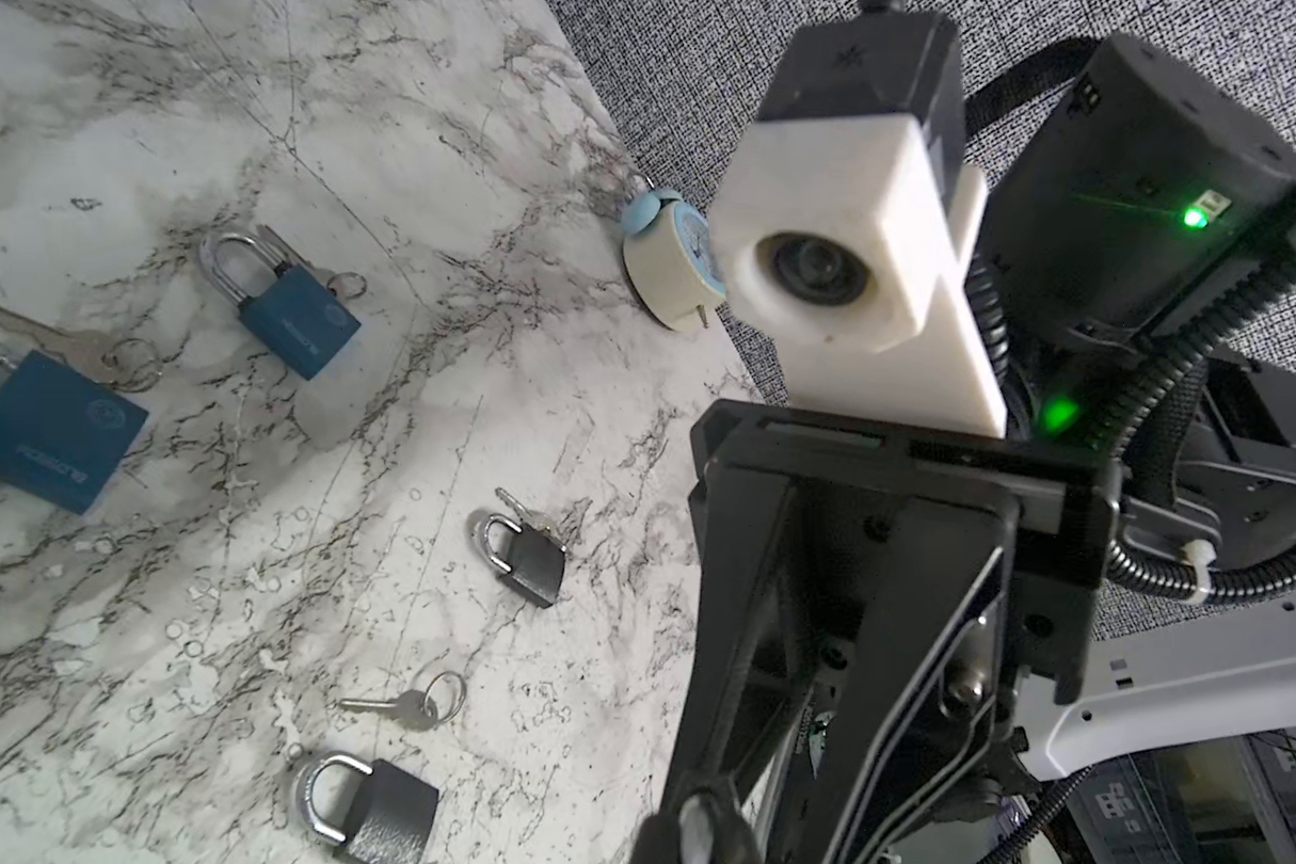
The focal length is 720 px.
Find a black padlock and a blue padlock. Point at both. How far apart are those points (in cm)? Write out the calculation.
Black padlock: at (390, 816), depth ~ 25.5 cm
Blue padlock: at (298, 314), depth ~ 29.6 cm
Gap in the image plane ~ 18.3 cm
Depth gap = 29.6 - 25.5 = 4.1 cm
Distance = sqrt(gap in the image plane**2 + depth gap**2) = sqrt(18.3**2 + 4.1**2) = 18.8 cm
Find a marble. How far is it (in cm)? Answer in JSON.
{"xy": [20, 34], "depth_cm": 26.0}
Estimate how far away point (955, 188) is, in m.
0.132
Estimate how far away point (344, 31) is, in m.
0.398
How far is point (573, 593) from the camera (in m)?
0.386
